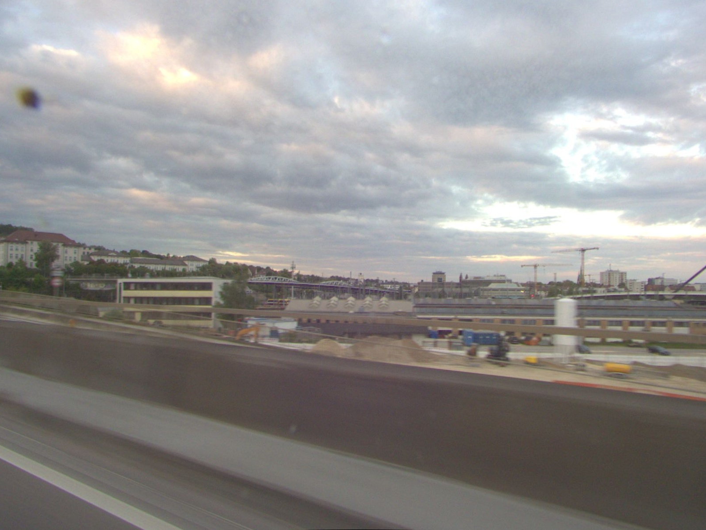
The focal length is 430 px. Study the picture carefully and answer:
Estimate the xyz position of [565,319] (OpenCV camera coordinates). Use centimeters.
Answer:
(2930, 715, 5941)

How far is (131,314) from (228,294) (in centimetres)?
4986

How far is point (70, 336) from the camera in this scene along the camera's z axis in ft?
18.4

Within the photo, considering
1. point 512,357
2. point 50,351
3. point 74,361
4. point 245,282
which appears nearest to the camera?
point 74,361

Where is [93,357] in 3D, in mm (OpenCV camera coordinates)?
(-3107, 1058, 5204)

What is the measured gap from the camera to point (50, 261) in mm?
29294

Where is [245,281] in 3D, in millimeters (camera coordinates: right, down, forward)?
(-19839, 2918, 80126)

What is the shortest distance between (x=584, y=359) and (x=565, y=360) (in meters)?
9.98

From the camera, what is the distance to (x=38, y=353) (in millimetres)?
5916

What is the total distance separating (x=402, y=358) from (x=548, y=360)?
2069cm

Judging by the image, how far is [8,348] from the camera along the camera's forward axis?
21.2 feet

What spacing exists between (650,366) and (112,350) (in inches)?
2873

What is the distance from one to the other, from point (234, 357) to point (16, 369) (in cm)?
1506

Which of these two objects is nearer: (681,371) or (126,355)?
(126,355)

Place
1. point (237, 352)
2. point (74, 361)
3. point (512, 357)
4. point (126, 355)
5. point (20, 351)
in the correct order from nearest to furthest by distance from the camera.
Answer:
point (126, 355), point (74, 361), point (20, 351), point (237, 352), point (512, 357)

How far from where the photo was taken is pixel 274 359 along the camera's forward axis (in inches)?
781

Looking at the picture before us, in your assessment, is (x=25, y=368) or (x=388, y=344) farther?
(x=388, y=344)

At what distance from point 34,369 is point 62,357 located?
680 mm

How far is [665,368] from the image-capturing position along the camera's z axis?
2343 inches

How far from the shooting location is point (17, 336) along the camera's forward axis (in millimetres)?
6367

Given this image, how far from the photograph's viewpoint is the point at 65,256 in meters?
30.0

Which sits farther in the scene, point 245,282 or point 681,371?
point 245,282

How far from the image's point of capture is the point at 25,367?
6058 mm
